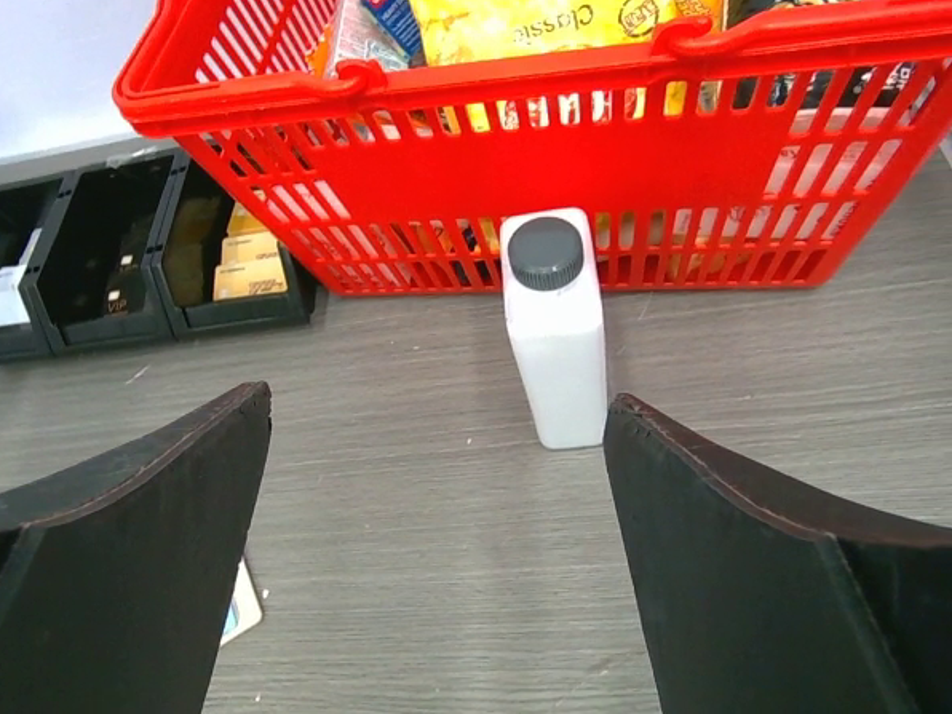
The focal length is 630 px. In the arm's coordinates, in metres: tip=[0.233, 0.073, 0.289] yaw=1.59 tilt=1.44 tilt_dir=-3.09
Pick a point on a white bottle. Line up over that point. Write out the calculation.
White bottle: pixel (555, 331)
Spot straight below the gripper: (556, 597)
Gap right in the image ≈ 0.024 m
Gap up in the image ≈ 0.092 m
Image right, in the arm's axes = (cos(yaw), sin(yaw)) = (cos(1.59), sin(1.59)) = (-0.019, 1.000)
Image up, in the arm's axes = (-sin(yaw), cos(yaw)) = (-1.000, -0.019)
Move = gap right × image right + gap up × image up = 0.024 × (-0.019, 1.000) + 0.092 × (-1.000, -0.019) = (-0.092, 0.022) m
Target = tip + move = (0.233, 0.073) + (-0.092, 0.022) = (0.141, 0.095) m
Length of the move = √((-0.092)² + 0.022²) = 0.095 m
Lined up before moving (within 0.02 m)? 0.095 ≥ 0.02, so no
